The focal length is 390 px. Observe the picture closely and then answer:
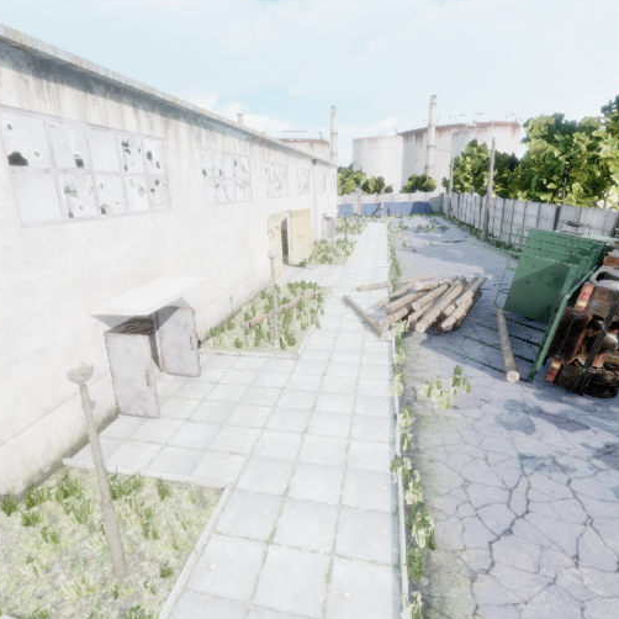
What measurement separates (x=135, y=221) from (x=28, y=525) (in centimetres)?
711

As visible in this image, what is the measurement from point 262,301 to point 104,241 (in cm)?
1125

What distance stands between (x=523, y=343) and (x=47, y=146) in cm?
1482

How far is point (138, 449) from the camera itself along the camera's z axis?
27.9ft

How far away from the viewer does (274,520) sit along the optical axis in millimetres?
6705

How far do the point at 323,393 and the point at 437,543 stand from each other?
16.3 feet

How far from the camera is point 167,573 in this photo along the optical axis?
5657 millimetres

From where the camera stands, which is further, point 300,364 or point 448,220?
point 448,220

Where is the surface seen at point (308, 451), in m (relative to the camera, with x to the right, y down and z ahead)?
(-0.05, 3.04, 8.47)

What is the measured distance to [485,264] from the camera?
27.5 m

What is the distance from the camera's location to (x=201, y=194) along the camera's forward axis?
13950mm

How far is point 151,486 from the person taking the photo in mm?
7431

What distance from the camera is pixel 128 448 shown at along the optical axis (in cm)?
854

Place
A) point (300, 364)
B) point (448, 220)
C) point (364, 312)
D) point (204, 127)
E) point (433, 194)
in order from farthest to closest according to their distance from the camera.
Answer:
1. point (433, 194)
2. point (448, 220)
3. point (364, 312)
4. point (204, 127)
5. point (300, 364)

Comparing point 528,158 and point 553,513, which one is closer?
point 553,513

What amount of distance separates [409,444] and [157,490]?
515 centimetres

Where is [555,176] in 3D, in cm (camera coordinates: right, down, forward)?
(1857, -1010, 3162)

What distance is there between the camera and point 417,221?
6051 centimetres

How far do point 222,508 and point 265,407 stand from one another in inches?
136

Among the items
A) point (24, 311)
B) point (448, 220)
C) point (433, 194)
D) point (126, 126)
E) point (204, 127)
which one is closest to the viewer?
point (24, 311)

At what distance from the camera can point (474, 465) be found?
811cm

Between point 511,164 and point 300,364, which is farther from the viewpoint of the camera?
point 511,164

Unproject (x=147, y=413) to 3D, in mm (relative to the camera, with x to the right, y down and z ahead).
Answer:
(-4069, 2601, 9560)
